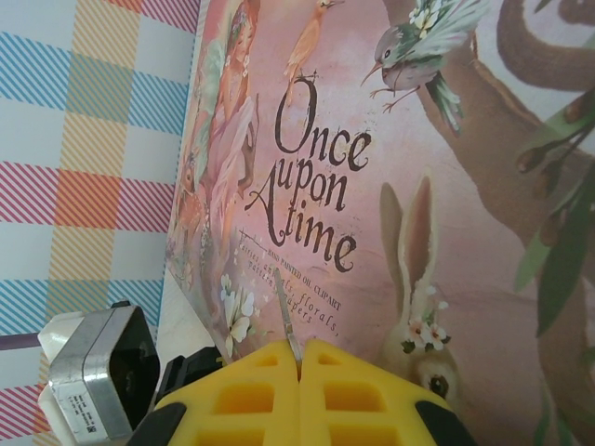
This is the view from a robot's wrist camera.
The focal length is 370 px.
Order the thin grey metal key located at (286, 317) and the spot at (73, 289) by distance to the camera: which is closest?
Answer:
thin grey metal key located at (286, 317)
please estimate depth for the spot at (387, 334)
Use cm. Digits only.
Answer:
8.8
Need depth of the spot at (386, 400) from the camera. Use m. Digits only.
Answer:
0.065
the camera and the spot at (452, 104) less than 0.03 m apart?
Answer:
no
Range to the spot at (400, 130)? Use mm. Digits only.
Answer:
91
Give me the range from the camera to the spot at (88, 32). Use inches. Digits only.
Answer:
21.5
